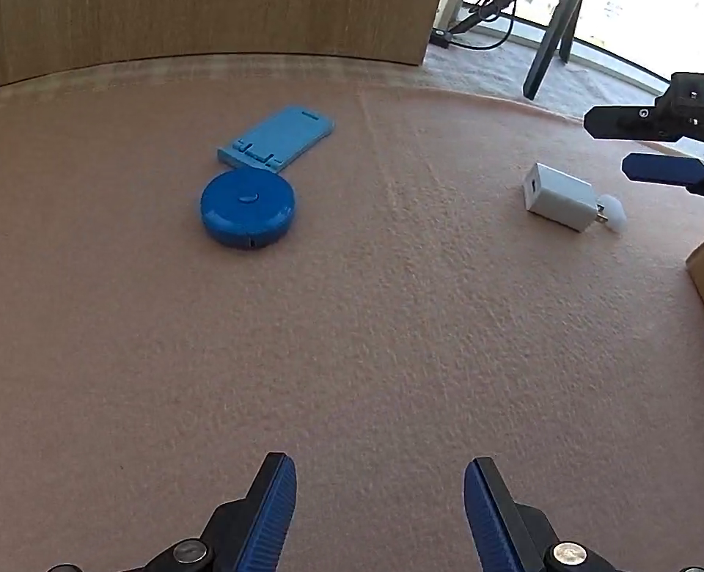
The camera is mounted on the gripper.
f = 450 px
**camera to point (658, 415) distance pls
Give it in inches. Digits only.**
8.5

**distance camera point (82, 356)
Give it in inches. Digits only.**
6.9

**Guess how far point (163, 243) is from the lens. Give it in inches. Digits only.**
8.6

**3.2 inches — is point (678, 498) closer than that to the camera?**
nope

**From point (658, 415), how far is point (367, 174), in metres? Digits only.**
0.231

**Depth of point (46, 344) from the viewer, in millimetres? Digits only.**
175

